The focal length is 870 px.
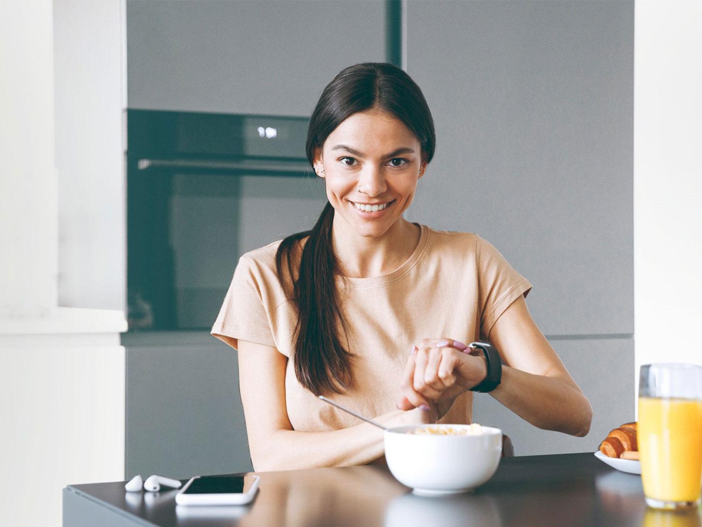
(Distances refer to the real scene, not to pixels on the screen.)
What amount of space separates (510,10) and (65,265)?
1404mm

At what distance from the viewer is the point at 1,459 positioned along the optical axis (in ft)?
6.35

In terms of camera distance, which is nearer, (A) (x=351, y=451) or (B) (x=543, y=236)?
(A) (x=351, y=451)

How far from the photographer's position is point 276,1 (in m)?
2.21

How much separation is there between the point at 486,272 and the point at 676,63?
5.43ft

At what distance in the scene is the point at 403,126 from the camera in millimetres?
1594

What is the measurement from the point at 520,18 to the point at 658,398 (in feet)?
5.94

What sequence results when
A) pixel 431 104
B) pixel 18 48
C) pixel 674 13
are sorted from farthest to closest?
pixel 674 13
pixel 431 104
pixel 18 48

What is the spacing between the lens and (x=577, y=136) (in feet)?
8.41

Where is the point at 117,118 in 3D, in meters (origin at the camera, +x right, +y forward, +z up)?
(-0.56, 2.07, 0.34)

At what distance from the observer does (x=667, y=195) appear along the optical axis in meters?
2.84

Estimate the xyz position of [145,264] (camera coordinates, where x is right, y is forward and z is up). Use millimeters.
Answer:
(-484, 2051, -2)

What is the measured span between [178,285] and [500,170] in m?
0.96

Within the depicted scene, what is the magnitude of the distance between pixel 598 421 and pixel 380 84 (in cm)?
141

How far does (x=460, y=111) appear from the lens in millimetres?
2417

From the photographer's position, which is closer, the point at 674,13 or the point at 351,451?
the point at 351,451

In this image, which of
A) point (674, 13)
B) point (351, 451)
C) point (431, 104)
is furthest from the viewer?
point (674, 13)

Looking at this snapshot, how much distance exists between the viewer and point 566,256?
8.29 ft

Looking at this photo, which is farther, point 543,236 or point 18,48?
point 543,236

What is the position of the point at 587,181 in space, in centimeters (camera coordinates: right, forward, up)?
(69, 257, 24)

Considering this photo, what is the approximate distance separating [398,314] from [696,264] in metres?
1.57

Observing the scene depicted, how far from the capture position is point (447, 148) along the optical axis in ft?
7.88

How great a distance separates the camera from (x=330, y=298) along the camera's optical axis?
1628 mm
